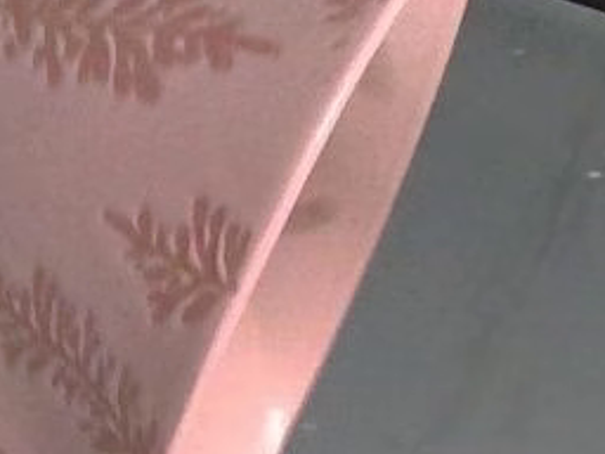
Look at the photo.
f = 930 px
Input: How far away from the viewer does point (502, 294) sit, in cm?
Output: 79.2 centimeters
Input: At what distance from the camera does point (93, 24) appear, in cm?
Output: 10.7 centimeters
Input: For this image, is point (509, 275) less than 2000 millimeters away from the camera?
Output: yes
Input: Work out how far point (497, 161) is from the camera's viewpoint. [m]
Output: 0.837 meters
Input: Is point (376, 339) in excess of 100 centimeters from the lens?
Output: no
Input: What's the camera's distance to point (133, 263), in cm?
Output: 9.7 centimeters
